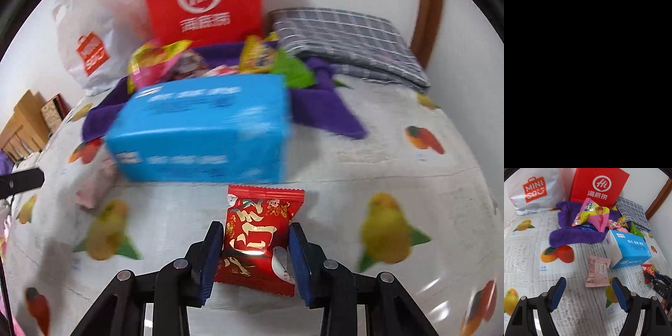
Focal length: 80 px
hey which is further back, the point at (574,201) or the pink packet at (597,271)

the point at (574,201)

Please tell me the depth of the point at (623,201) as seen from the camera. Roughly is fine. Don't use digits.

forty-two centimetres

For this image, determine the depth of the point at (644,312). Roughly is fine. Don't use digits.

fourteen centimetres

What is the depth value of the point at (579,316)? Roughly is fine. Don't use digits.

eleven centimetres

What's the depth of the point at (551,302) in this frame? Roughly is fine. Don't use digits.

six centimetres

